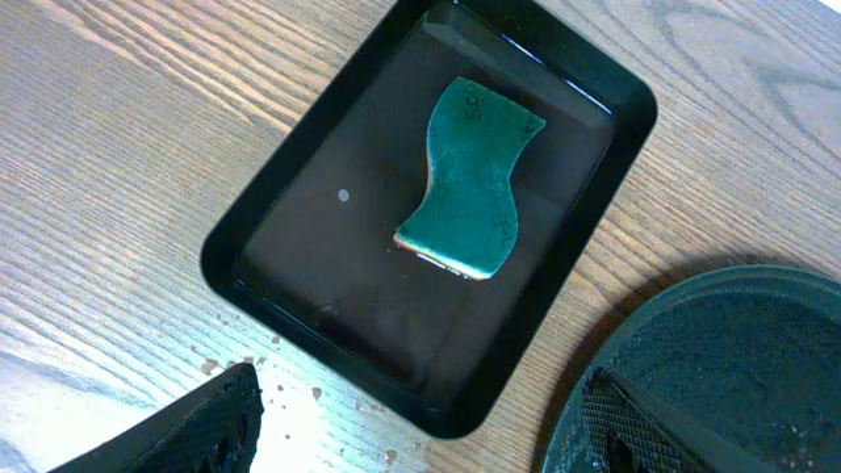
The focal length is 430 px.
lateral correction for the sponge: Right
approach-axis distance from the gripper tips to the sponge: 190 millimeters
